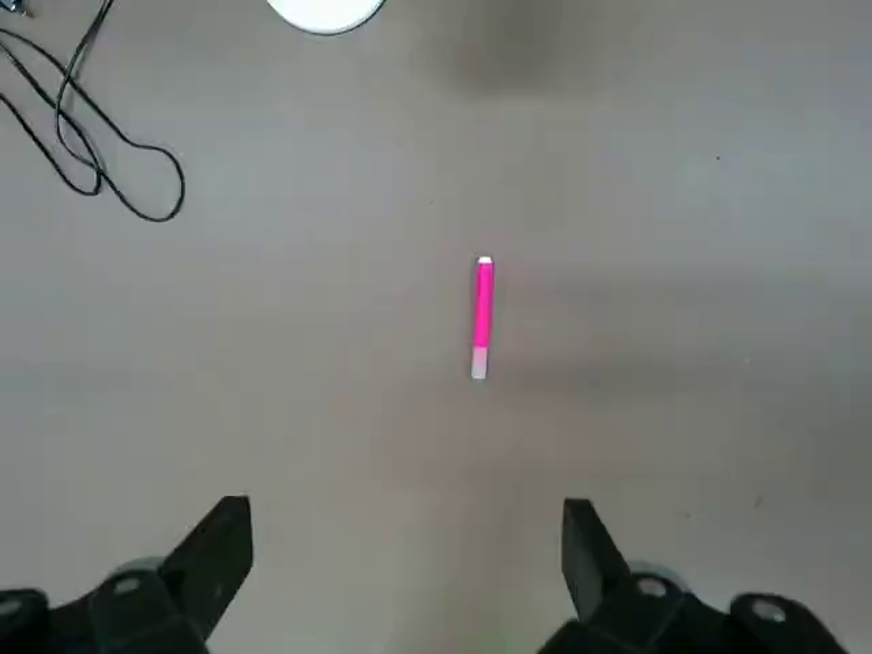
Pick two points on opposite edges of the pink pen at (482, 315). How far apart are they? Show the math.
Actual size ≈ 13.5 cm
Edges: (479, 379), (485, 257)
Size in the image = √((485 - 479)² + (379 - 257)²) = 122 px
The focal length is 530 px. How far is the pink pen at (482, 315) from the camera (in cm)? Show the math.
Depth = focal length × actual size / size in the image = 530 × 13.5 / 122 = 58.6 cm
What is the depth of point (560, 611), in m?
0.66
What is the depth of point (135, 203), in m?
0.56
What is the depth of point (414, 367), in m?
0.59
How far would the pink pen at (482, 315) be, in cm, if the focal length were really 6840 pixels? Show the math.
Depth = focal length × actual size / size in the image = 6840 × 13.5 / 122 = 756.9 cm
